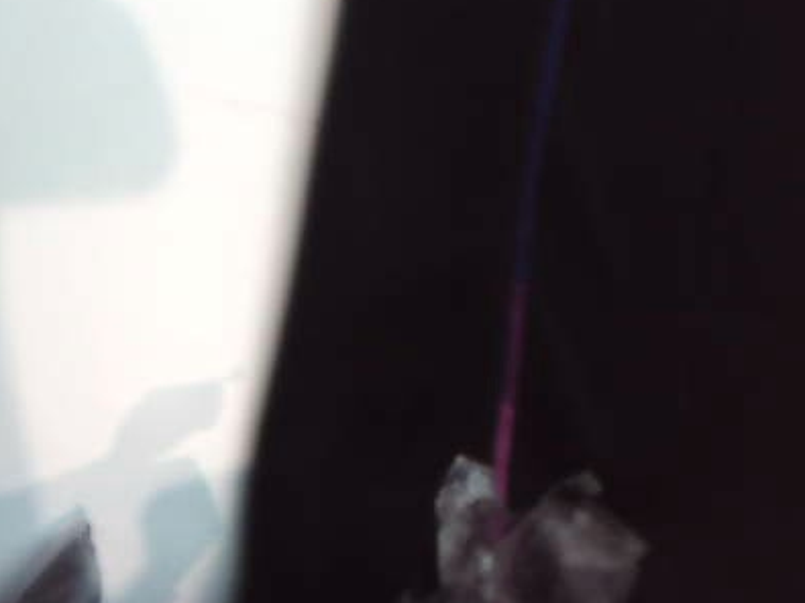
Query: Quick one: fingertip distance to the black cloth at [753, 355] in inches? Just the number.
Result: 5.4
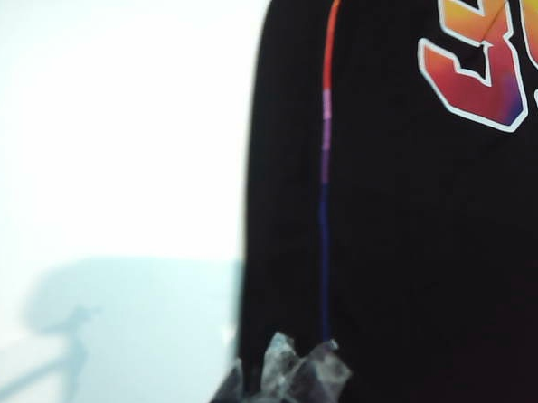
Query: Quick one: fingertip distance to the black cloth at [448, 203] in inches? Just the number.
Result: 7.4
